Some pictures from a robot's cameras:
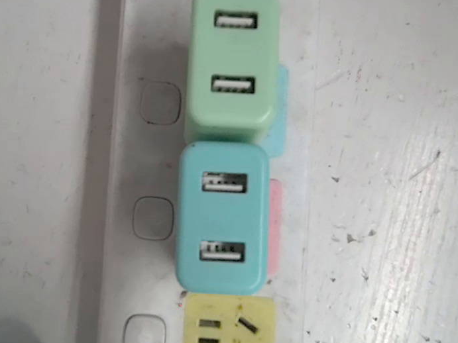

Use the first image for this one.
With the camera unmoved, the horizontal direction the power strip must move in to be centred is right.
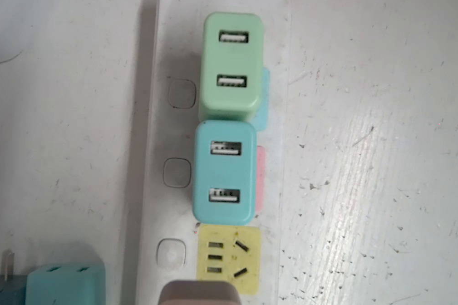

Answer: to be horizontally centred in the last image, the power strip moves right.
